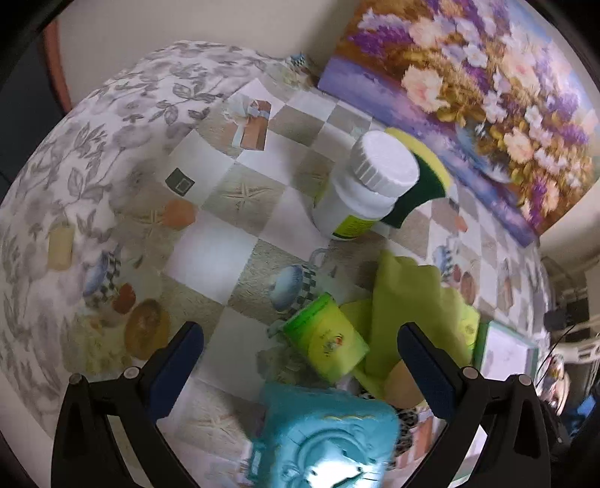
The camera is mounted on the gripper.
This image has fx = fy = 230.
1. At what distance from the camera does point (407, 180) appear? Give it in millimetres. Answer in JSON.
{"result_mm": 136}
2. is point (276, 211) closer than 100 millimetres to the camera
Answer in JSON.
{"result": false}
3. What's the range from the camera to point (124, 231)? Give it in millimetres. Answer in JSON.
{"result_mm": 155}
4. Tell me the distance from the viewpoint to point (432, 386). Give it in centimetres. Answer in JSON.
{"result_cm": 7.0}
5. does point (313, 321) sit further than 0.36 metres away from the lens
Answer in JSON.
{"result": false}
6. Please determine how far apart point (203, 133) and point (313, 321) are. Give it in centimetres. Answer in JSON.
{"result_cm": 21.3}
